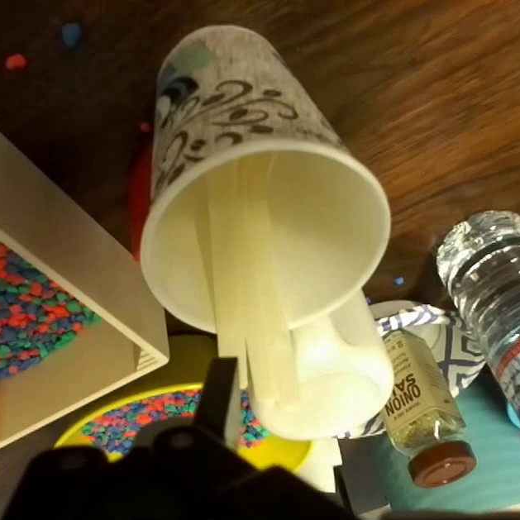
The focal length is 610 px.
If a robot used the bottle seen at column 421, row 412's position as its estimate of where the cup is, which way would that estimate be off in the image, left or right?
Right.
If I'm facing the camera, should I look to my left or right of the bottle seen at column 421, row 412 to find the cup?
Right.
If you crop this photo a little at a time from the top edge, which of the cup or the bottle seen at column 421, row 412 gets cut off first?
The cup.
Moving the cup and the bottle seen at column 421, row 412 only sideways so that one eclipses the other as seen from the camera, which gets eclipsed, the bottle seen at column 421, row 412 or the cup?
The bottle.
